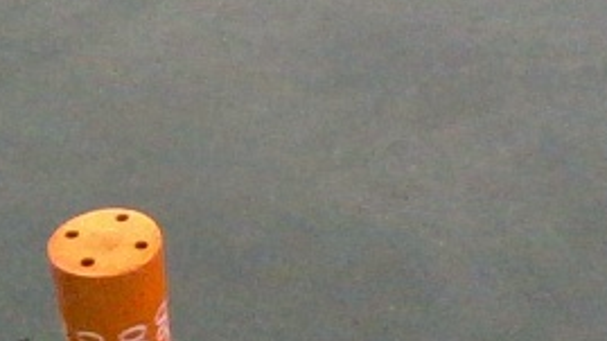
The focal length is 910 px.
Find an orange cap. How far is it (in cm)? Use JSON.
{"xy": [111, 317], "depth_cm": 35.4}
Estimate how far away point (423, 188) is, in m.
0.559
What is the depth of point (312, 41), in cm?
77.0
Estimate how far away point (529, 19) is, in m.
0.827
